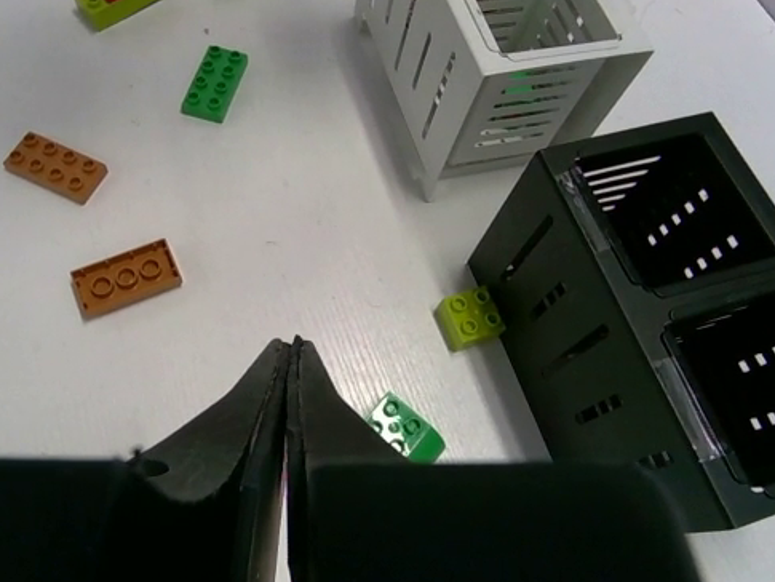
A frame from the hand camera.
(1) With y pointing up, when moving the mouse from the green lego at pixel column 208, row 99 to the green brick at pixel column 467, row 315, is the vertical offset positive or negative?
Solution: Negative.
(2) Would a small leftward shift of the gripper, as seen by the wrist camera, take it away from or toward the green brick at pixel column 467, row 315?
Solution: Away from.
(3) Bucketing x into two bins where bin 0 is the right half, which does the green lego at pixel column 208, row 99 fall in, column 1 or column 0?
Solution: Column 1.
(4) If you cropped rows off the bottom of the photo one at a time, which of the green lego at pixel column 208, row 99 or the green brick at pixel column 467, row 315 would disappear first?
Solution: The green brick.
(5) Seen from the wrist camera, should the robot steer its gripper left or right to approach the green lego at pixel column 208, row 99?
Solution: Left.
